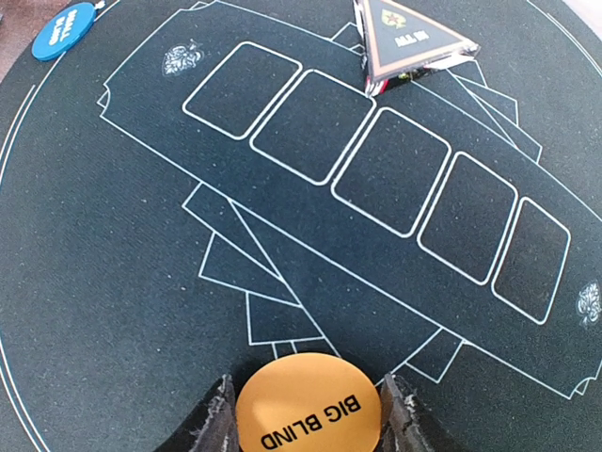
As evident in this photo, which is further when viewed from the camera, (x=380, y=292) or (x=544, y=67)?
(x=544, y=67)

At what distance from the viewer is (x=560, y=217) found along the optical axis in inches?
4.42

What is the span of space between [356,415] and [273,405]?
0.087 ft

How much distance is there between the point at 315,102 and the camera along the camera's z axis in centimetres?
12.1

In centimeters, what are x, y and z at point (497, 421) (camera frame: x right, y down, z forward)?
(7.4, 7.6, 9.1)

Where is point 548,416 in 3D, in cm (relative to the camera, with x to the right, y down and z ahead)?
(10.3, 8.2, 9.1)

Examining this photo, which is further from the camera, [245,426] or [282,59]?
[282,59]

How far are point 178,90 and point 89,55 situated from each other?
7.3cm

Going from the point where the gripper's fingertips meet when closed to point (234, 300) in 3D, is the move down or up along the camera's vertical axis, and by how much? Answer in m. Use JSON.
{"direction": "up", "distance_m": 0.029}

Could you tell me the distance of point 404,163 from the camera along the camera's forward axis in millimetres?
116

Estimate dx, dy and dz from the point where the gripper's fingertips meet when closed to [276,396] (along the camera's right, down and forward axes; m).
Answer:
(-0.011, -0.001, -0.003)

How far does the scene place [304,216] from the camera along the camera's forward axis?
0.11m

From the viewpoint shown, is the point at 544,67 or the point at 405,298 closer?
the point at 405,298

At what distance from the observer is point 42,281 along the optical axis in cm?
10.1

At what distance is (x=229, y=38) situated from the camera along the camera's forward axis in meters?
0.13

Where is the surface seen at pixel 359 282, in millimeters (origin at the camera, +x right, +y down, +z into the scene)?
(18, 20, 105)

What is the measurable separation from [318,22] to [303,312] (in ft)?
0.43

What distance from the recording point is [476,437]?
0.09 m

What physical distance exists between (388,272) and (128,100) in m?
0.13

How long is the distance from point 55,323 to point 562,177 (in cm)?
23.4

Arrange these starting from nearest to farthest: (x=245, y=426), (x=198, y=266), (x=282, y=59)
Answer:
(x=245, y=426), (x=198, y=266), (x=282, y=59)

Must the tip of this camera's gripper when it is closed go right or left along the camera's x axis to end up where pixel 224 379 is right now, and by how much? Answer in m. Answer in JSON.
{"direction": "left", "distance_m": 0.027}

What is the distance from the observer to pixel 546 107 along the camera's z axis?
0.13 meters

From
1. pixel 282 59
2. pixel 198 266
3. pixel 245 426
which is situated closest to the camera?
pixel 245 426

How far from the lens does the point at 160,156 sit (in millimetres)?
115

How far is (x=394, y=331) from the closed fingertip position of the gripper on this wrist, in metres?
0.04

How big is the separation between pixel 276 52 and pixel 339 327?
0.380 feet
